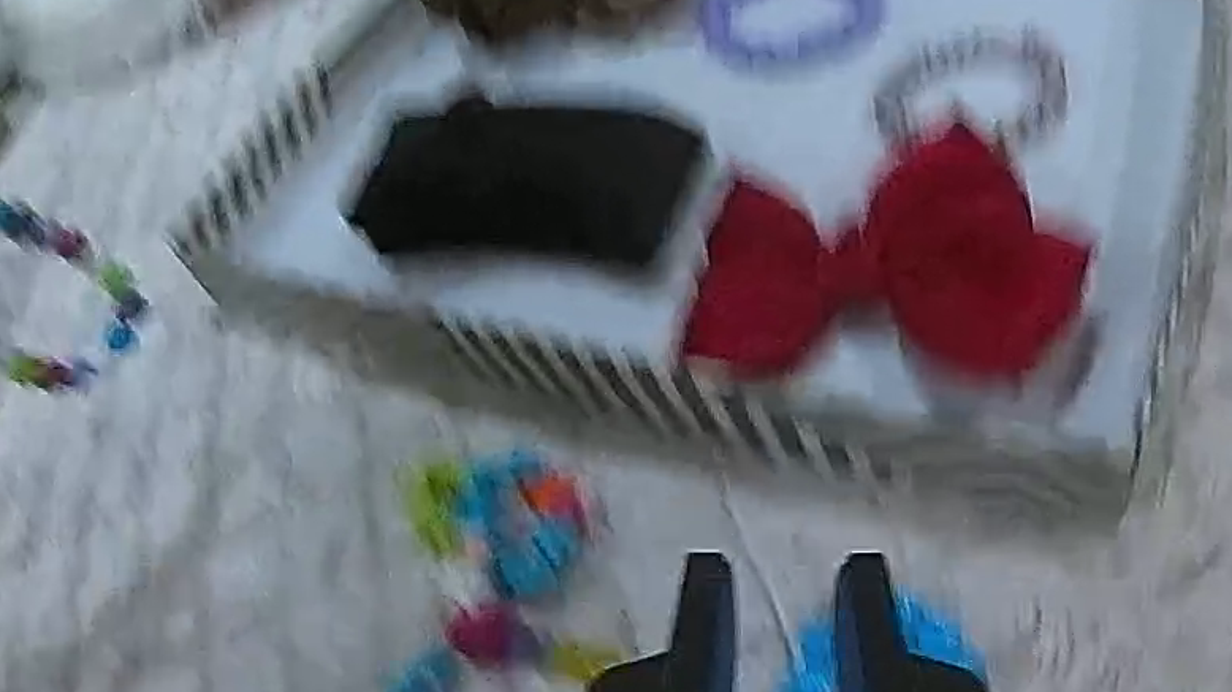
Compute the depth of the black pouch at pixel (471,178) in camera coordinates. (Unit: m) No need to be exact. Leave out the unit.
0.29
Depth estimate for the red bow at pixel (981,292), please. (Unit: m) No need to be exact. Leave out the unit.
0.23
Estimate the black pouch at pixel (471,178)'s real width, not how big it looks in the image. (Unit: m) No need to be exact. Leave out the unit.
0.05
